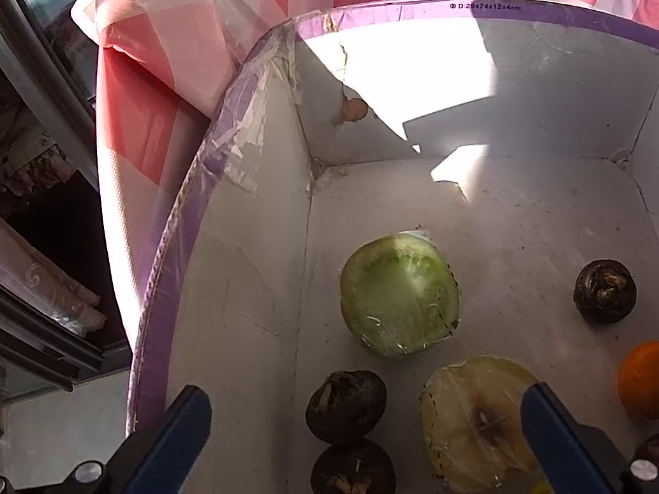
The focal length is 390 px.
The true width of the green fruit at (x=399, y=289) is 5.9 cm.
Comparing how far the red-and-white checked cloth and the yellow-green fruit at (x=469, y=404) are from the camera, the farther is the yellow-green fruit.
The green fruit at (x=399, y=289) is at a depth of 19.0 cm.
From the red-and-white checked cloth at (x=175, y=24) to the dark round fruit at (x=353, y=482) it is 20.8 cm.
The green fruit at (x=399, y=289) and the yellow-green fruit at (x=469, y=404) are 6.4 cm apart.
